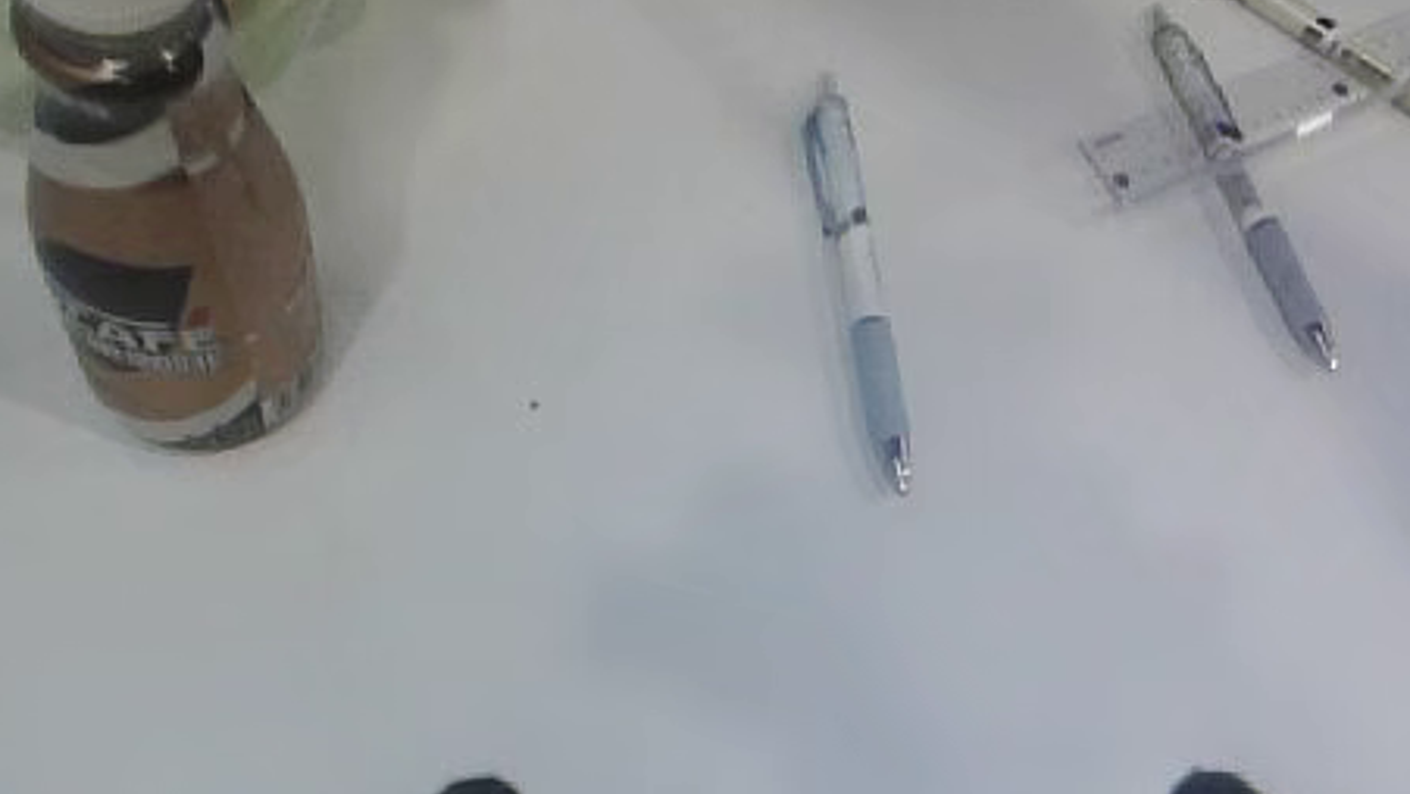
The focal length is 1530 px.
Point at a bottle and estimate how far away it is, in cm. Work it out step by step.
Location: (167, 201)
Opposite edges: (30, 182), (255, 107)
Size in pixels = √((255 - 30)² + (182 - 107)²) = 237 px
Real size ≈ 4.7 cm
Distance = focal length · real size / size in pixels = 1530 · 4.7 / 237 = 30.3 cm
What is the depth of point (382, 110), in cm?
45.7
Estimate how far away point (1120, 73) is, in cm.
53.0
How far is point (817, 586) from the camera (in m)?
0.420
